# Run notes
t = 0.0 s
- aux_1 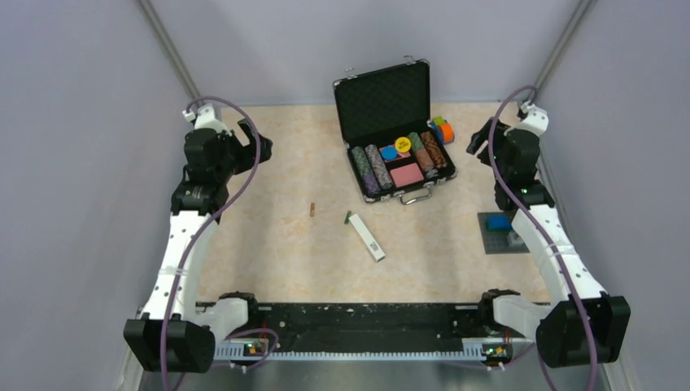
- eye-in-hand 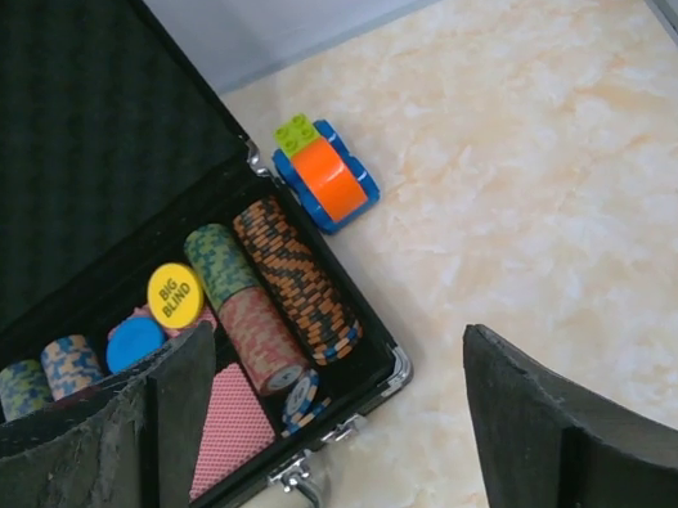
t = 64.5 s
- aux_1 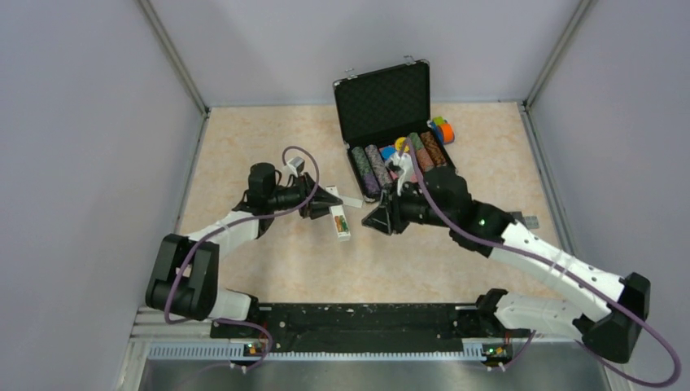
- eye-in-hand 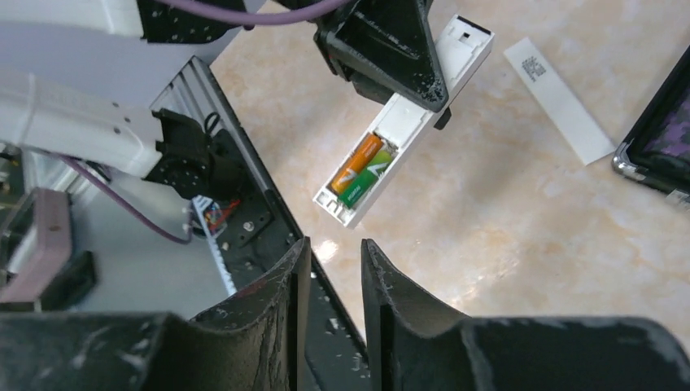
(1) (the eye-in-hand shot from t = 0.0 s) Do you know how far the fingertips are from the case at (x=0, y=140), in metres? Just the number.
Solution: 0.355
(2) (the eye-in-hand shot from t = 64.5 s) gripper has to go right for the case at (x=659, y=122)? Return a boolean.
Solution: true
